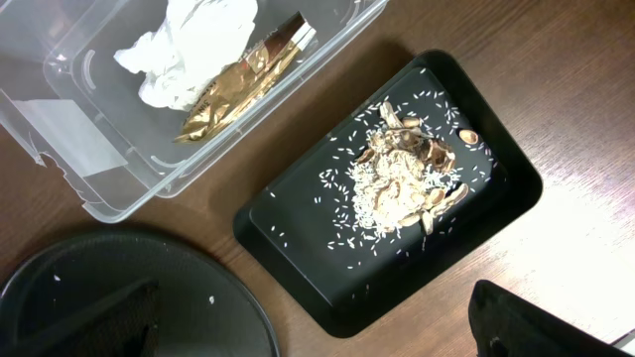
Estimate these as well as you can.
Please tell me the depth of the black tray at (347, 283) as seen from the camera. Answer: approx. 38.2 cm
Sideways distance, fingertips to the black tray at (347, 283)? Answer: right by 3.8 cm
